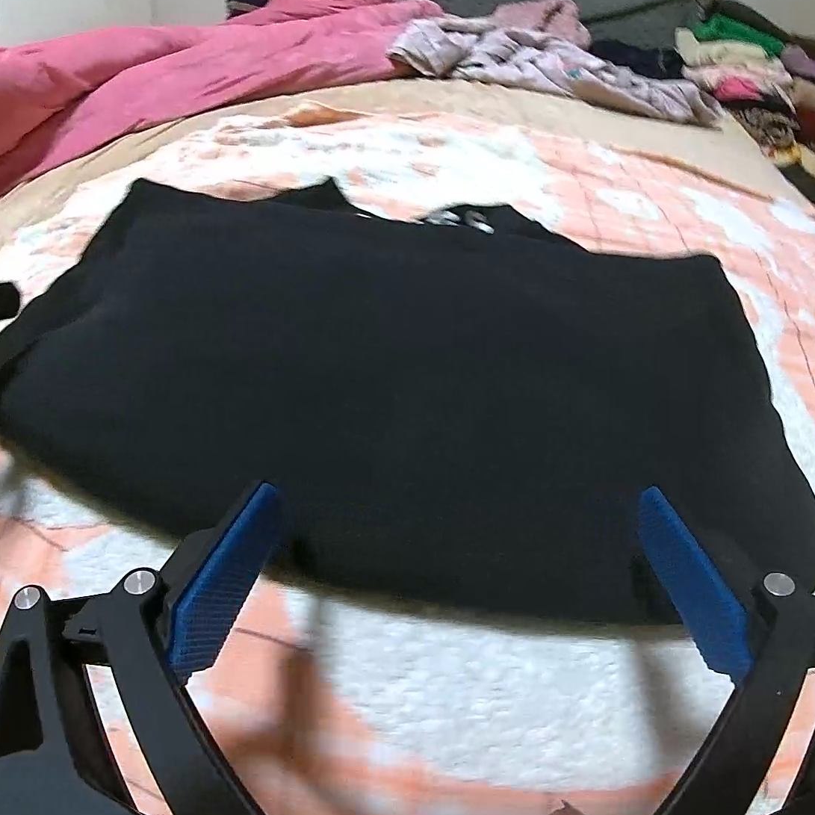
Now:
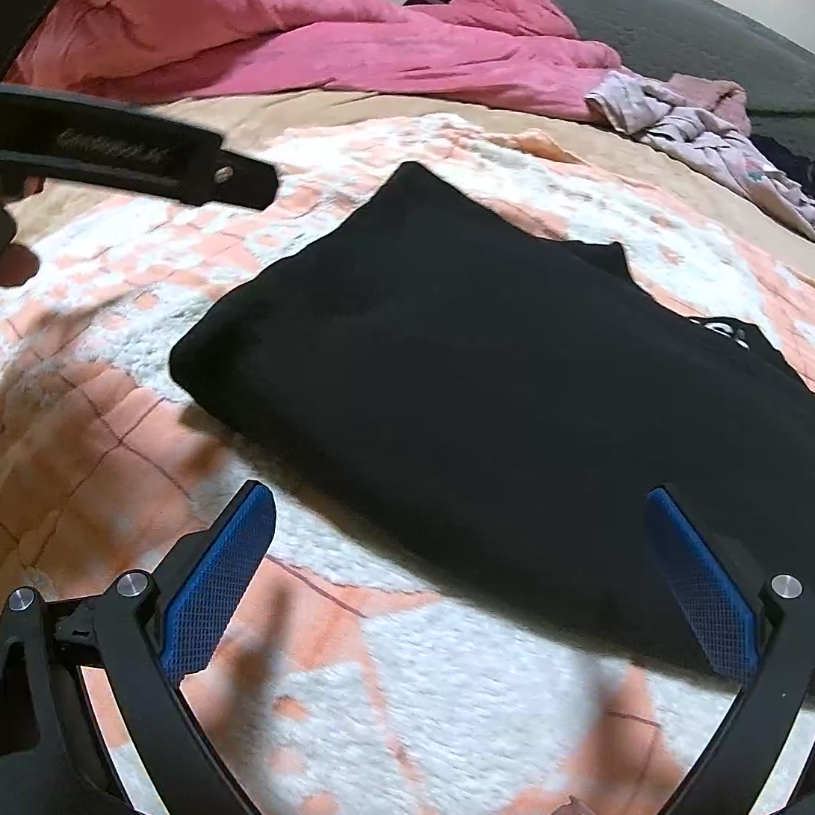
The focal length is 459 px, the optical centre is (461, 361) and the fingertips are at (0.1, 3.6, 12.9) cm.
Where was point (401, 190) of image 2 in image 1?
[129, 207]
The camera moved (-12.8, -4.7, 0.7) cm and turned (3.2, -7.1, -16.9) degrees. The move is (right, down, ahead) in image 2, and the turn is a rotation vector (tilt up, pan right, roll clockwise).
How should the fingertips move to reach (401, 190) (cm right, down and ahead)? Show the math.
Match in image 1: (129, 207)
Lens distortion: too large to triangulate
Estimated depth ≈ 27.6 cm
Right of the camera ≈ -3.8 cm
Down from the camera ≈ -10.9 cm
From the fingertips = (right, down, depth) - fingertips = (-3.8, -10.9, 27.6) - (0.1, 3.6, 12.9) = (-3.9, -14.5, 14.7) cm
Between the fingers? no
